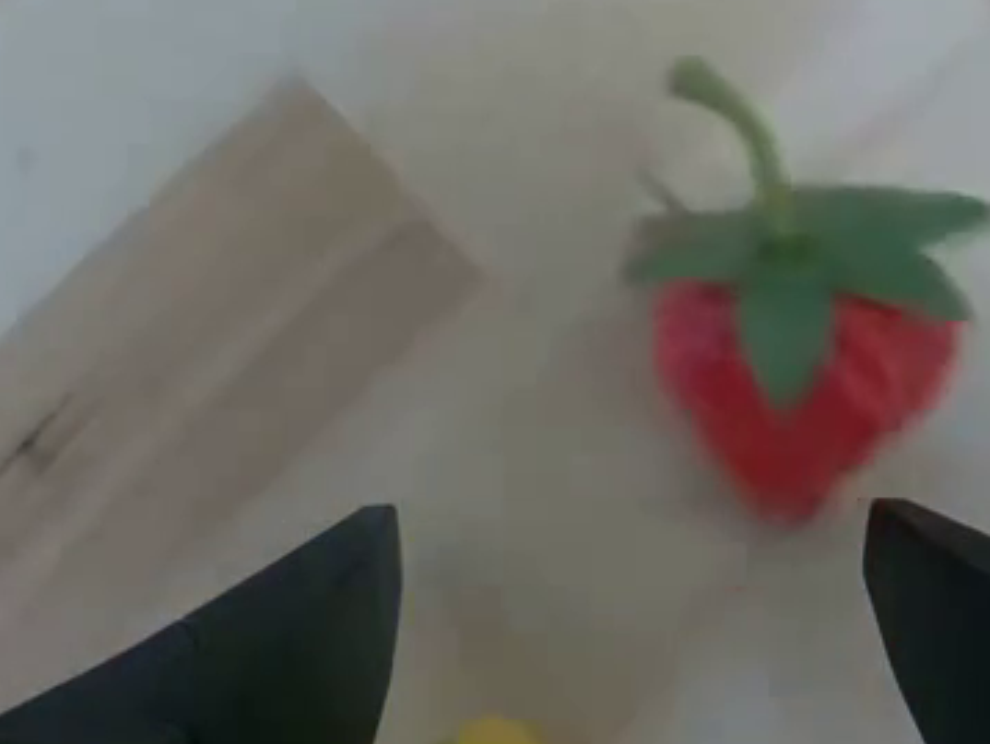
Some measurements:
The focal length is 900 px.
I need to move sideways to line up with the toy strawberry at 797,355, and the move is 15 millimeters right.
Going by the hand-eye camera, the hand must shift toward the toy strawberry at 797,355 up.
